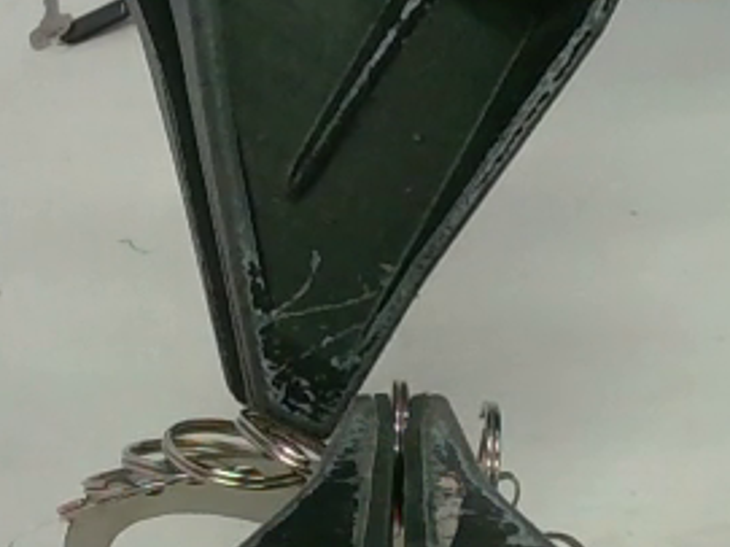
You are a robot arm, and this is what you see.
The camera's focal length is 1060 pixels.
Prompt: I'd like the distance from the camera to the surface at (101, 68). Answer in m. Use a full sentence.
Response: Measured from the camera, the surface at (101, 68) is 0.531 m away.

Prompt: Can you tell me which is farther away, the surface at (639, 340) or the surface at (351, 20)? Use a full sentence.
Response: Comparing the surface at (351, 20) and the surface at (639, 340), the more distant object is the surface at (639, 340).

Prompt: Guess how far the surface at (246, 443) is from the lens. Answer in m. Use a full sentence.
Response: The surface at (246, 443) has a depth from the camera of 0.162 m.

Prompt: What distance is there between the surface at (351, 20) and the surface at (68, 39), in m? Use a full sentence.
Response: The straight-line distance between the surface at (351, 20) and the surface at (68, 39) is 0.438 m.

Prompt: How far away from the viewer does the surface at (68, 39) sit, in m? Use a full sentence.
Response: The distance from the camera to the surface at (68, 39) is 0.551 m.

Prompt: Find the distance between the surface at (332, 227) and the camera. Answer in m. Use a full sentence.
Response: Measured from the camera, the surface at (332, 227) is 0.152 m away.

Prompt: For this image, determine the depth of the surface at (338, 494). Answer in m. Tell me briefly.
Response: The surface at (338, 494) sits 0.104 m from the camera.

